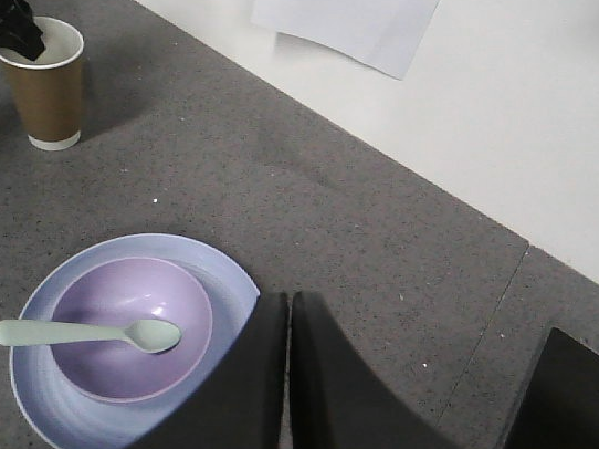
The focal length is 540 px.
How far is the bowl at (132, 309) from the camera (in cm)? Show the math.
True size ≈ 12.1 cm
Edges: (132, 258), (132, 400)
Size in pixels = 400 - 258 = 142 px
Depth = focal length * true size / size in pixels = 540 * 12.1 / 142 = 46.0 cm
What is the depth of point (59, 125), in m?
0.60
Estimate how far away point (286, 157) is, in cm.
69.4
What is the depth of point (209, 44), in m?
0.82
